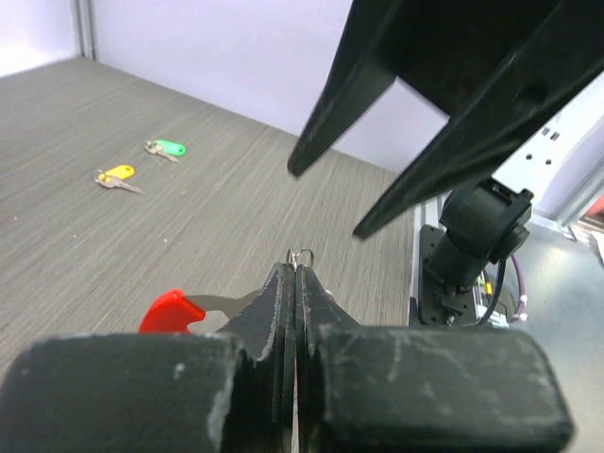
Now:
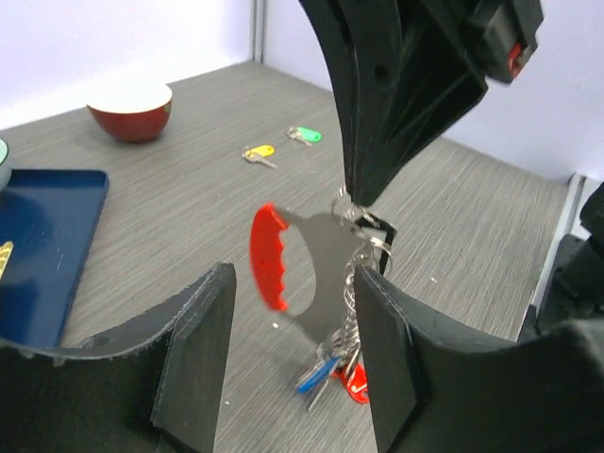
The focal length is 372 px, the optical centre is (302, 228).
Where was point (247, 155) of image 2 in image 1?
[102, 179]
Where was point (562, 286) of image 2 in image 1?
[431, 275]
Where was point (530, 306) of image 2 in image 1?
[411, 298]
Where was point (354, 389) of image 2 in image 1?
hidden
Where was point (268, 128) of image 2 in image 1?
[121, 143]
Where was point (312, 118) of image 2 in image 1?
[171, 127]
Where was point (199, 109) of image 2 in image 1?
[22, 123]
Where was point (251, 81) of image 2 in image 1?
[86, 84]
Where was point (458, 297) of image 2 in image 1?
[353, 305]
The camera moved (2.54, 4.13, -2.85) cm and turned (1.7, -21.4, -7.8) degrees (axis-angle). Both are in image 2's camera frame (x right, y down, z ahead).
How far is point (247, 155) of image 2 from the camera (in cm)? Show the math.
Match in image 1: (102, 179)
Lens distortion: small
Without the rotation = (102, 179) rotated by (-1.7, 21.4, 7.8) degrees = (264, 180)
Shift in y = 180 − 155 = 25 px
Pixels from centre = 180 − 228 = -48 px
Depth = (focal length × move down − pixels from centre × move ahead) / shift = (372 × 4.13 − (-48) × (-2.85)) / 25 = (1536.36 − 136.8) / 25 = 1399.56 / 25 = 56.0 cm
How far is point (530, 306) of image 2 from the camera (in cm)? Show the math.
Match in image 1: (411, 298)
Lens distortion: small
Without the rotation = (411, 298) rotated by (-1.7, 21.4, 7.8) degrees = (576, 353)
Shift in y = 353 − 306 = 47 px
Pixels from centre = 353 − 228 = 125 px
Depth = (focal length × move down − pixels from centre × move ahead) / shift = (372 × 4.13 − 125 × (-2.85)) / 47 = (1536.36 − (-356.25)) / 47 = 1892.61 / 47 = 40.3 cm
